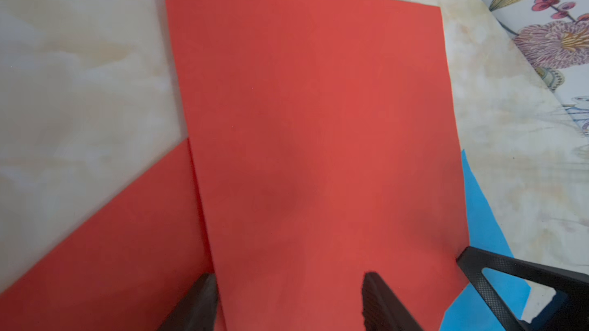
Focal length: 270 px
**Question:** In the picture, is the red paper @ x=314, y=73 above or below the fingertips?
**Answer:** Above

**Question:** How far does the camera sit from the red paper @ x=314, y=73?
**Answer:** Approximately 12.8 cm

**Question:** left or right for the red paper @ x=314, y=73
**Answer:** Right

